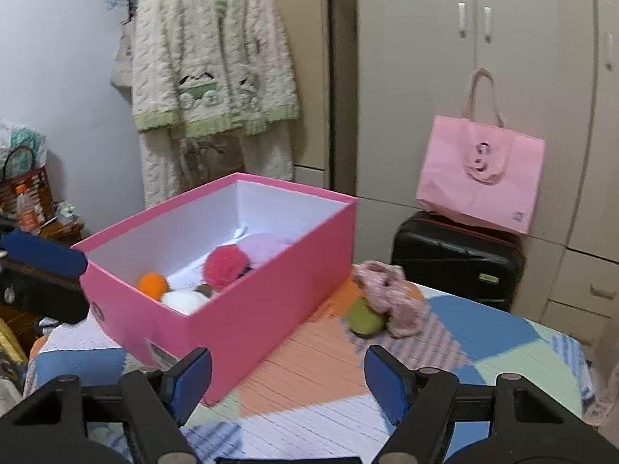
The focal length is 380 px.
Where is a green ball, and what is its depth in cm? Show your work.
Pixel: (363, 316)
Edge pixels: (349, 308), (380, 333)
Apparent size = sqrt((380 - 349)**2 + (333 - 308)**2) = 40 px
Real size ~ 4.3 cm
Distance = focal length * real size / apparent size = 380 * 4.3 / 40 = 40.9 cm
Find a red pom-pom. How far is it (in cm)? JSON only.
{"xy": [225, 266], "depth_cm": 42.5}
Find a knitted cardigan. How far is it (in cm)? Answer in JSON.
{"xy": [207, 48], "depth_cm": 93.3}
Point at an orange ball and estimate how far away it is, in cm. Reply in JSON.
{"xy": [153, 283], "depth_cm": 43.2}
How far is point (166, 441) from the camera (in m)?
0.061
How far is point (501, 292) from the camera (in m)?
0.827
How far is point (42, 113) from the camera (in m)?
1.150
